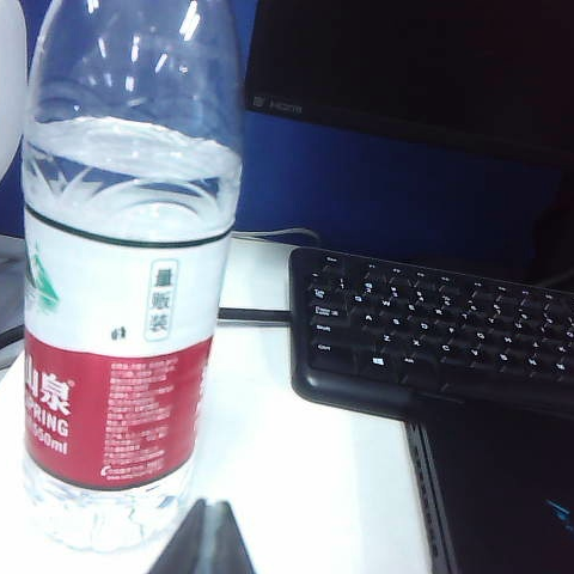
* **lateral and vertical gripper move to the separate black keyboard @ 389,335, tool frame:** 8.3 cm to the right, 10.7 cm down.
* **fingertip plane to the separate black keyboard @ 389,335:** 21.4 cm.
